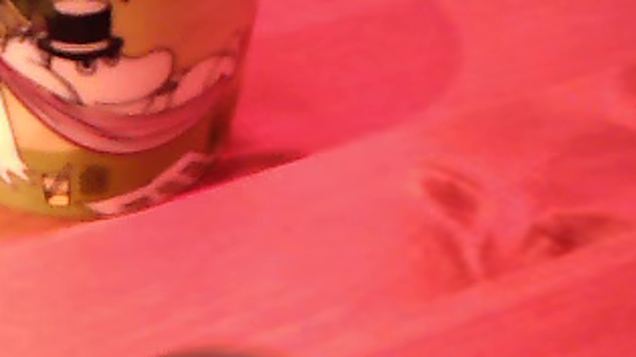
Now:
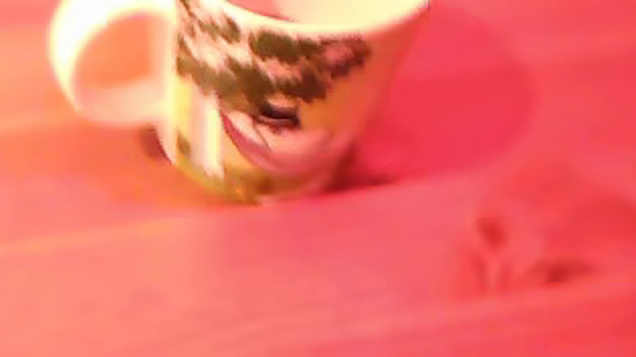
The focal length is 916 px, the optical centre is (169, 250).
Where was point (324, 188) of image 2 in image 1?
[194, 178]
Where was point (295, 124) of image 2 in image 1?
[114, 48]
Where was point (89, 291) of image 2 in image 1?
out of view
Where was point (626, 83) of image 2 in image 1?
[569, 1]
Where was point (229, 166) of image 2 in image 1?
[30, 154]
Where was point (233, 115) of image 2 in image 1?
[8, 52]
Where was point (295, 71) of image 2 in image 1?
out of view
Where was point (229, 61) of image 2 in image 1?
out of view
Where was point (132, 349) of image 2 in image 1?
out of view
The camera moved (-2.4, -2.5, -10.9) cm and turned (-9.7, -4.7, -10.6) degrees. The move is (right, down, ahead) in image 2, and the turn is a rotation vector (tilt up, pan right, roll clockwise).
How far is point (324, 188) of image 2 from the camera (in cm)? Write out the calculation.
Match in image 1: (194, 178)
Lens distortion: small
With the camera's turn undone = (194, 178) rotated by (9.7, 4.7, 10.6) degrees = (299, 31)
Disparity in y = 31 − 188 = -157 px
Pixels from centre = 31 − 250 = -219 px
Depth = (focal length × move down − pixels from centre × move ahead) ÷ disparity = (916 × (-2.5) − (-219) × (-10.9)) ÷ (-157) = (-2290 − 2387.1) ÷ (-157) = -4677.1 ÷ (-157) = 29.8 cm
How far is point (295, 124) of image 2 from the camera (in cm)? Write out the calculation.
Match in image 1: (114, 48)
Lens distortion: small
With the camera's turn undone = (114, 48) rotated by (9.7, 4.7, 10.6) degrees = (243, -122)
Disparity in y = -122 − 124 = -246 px
Pixels from centre = -122 − 250 = -372 px
Depth = (focal length × move down − pixels from centre × move ahead) ÷ disparity = (916 × (-2.5) − (-372) × (-10.9)) ÷ (-246) = (-2290 − 4054.8) ÷ (-246) = -6344.8 ÷ (-246) = 25.8 cm
